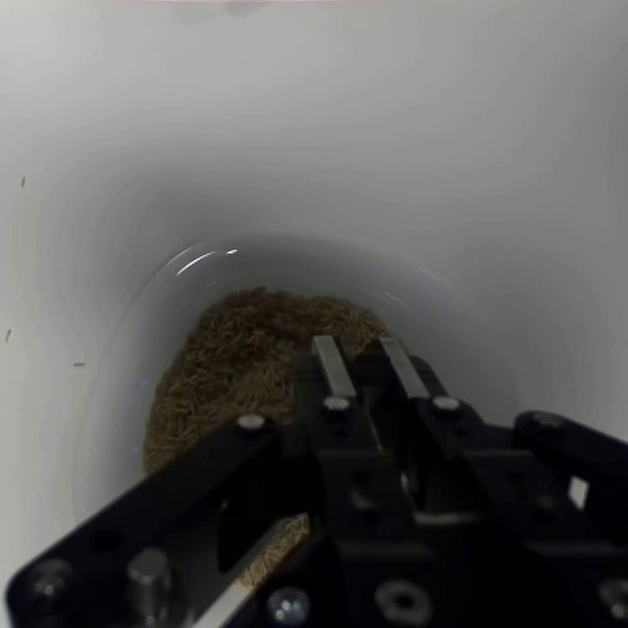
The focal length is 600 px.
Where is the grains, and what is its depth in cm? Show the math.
Location: (226, 383)
Endpoints: (143, 463), (322, 297)
Span in the image = sqrt((322 - 143)^2 + (463 - 297)^2) = 244 px
Actual span: about 13.2 cm
Distance from the camera = focal length * actual span / span in the image = 600 * 13.2 / 244 = 32.5 cm
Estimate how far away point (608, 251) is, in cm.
34.5
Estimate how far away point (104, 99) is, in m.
0.40
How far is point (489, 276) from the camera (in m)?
0.35
